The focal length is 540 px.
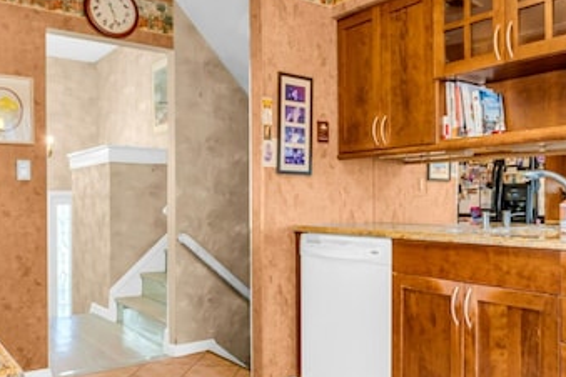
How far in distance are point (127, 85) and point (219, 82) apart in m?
1.97

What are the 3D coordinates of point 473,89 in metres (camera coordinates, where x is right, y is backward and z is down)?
(0.94, -2.62, -0.49)

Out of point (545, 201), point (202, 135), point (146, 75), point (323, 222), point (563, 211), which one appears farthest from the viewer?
point (146, 75)

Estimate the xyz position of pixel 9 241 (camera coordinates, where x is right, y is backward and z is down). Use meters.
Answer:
(-1.55, -3.17, 0.30)

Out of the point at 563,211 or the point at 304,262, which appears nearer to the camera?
the point at 563,211

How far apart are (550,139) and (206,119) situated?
2.36 metres

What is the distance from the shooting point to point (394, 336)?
2408 millimetres

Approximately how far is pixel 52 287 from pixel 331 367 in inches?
136

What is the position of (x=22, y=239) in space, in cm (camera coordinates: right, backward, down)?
(-150, -321, 30)

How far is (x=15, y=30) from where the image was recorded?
3263 mm

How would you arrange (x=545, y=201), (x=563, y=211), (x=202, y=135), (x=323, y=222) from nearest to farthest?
(x=563, y=211) < (x=545, y=201) < (x=323, y=222) < (x=202, y=135)

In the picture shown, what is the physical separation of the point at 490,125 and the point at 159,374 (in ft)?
7.75

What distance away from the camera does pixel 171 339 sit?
146 inches

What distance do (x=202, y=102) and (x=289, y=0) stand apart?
3.72ft

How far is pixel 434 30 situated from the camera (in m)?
2.63

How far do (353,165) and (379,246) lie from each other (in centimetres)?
84

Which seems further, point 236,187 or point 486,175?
point 236,187

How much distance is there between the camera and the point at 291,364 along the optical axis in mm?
2959

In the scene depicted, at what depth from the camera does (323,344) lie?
2777mm

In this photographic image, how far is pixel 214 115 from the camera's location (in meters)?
3.93

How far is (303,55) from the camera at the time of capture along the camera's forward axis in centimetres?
307

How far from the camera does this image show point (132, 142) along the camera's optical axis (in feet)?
17.9

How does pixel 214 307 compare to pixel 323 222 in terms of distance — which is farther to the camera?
pixel 214 307
